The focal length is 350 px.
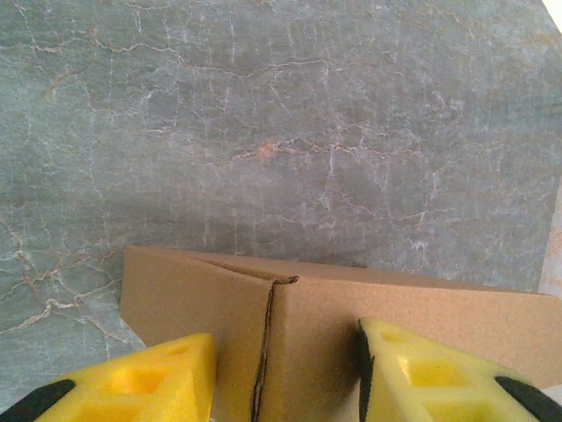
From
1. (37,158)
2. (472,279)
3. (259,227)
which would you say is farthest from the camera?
(472,279)

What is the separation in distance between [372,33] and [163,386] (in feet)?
0.996

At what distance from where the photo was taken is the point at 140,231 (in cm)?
19.4

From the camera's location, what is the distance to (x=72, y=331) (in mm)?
180

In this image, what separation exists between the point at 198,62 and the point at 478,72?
33.6 cm

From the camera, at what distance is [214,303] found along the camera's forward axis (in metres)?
0.093

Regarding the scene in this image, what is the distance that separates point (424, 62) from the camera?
329 millimetres

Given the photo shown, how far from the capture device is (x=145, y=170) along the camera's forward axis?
193 mm

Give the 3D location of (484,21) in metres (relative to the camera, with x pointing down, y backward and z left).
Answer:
(-0.213, -0.384, -0.233)

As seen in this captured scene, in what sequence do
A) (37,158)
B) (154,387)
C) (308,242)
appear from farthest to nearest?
(308,242)
(37,158)
(154,387)

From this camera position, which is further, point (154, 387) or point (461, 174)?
point (461, 174)

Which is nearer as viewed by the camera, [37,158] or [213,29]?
[37,158]

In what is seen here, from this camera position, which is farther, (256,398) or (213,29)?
(213,29)

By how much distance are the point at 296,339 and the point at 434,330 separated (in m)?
0.056

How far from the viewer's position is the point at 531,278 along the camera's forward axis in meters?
0.532

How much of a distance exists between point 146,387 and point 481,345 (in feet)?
0.385

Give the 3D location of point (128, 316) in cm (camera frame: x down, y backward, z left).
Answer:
(5.1, -16.8, 7.2)

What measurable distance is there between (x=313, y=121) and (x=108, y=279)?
17.4 centimetres

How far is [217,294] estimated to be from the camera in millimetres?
93

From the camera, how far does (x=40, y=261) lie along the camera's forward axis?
16.9 centimetres

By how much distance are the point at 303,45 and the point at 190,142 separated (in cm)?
11.3

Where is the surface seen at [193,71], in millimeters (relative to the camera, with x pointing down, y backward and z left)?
(-83, -203, 49)

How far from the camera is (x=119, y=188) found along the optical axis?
7.34 inches
